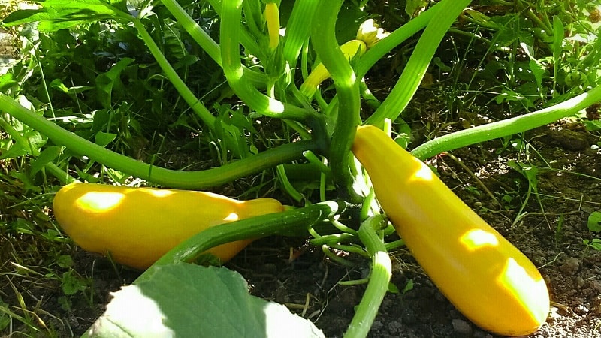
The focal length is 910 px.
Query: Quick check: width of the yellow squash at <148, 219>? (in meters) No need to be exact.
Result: roughly 0.07 m
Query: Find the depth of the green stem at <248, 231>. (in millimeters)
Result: The camera is 786 mm from the green stem at <248, 231>.
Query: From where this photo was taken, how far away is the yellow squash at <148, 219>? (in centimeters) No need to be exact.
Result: Roughly 81 cm.
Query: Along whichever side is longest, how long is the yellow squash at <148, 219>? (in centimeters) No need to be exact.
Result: Around 20 cm long.
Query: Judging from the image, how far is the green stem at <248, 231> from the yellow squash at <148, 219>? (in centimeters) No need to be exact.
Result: My estimate is 9 cm.
